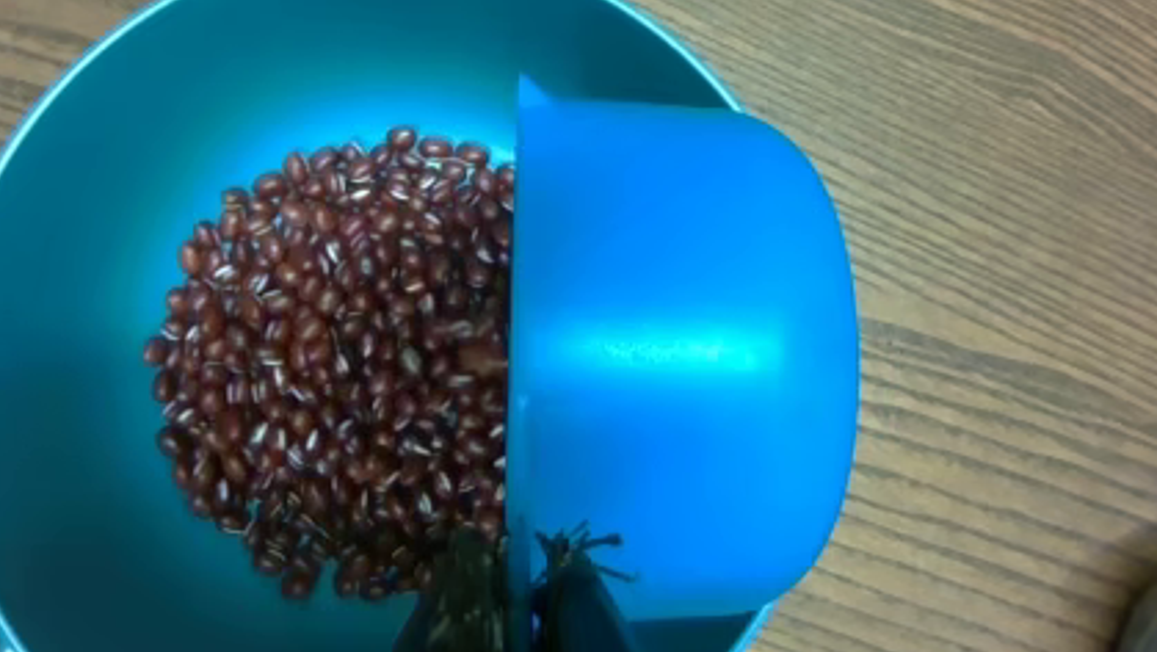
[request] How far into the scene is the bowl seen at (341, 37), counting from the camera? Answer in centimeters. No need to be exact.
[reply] The bowl seen at (341, 37) is at a depth of 20 centimeters.
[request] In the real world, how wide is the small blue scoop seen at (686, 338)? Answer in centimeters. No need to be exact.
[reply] The breadth of the small blue scoop seen at (686, 338) is about 4 centimeters.
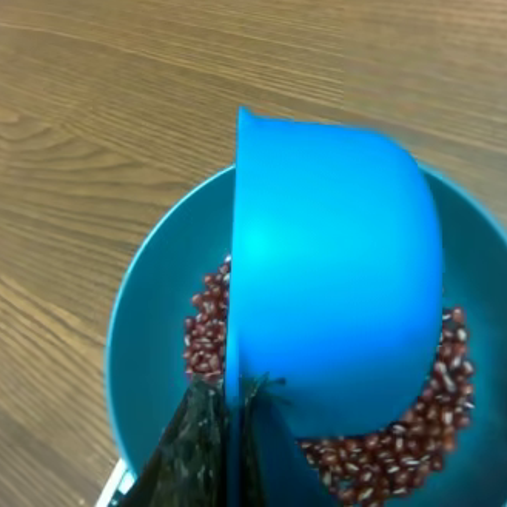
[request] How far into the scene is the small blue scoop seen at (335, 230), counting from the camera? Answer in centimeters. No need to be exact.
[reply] The small blue scoop seen at (335, 230) is at a depth of 10 centimeters.
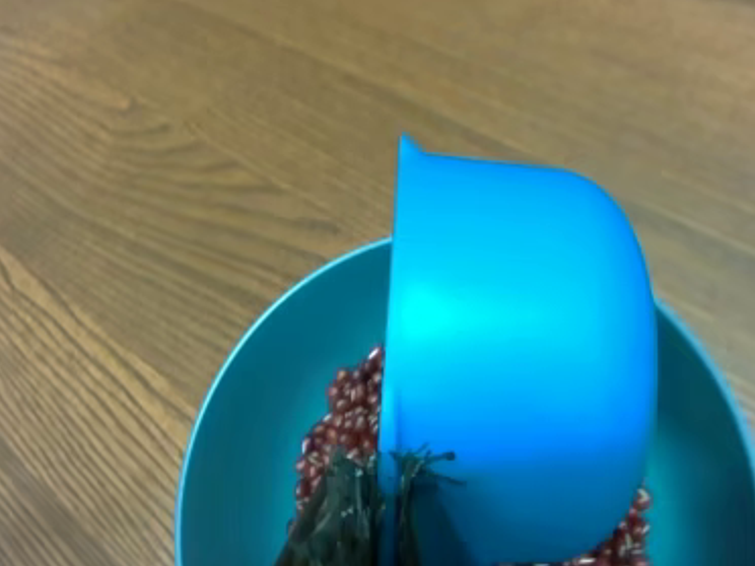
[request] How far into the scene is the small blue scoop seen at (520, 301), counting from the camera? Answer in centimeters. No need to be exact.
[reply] The small blue scoop seen at (520, 301) is at a depth of 10 centimeters.
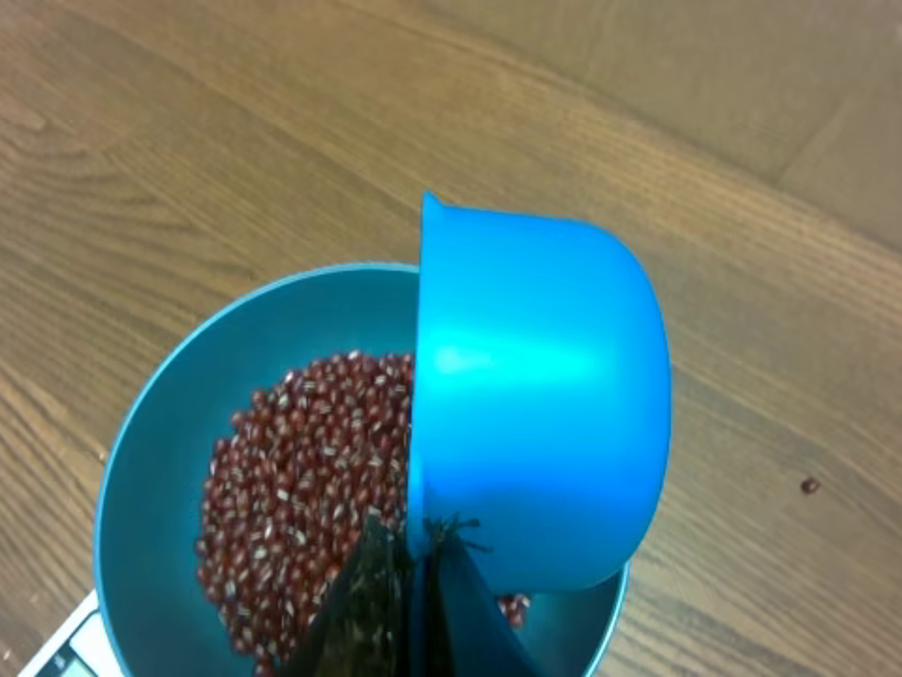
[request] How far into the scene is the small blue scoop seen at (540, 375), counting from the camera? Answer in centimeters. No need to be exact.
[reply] The small blue scoop seen at (540, 375) is at a depth of 10 centimeters.
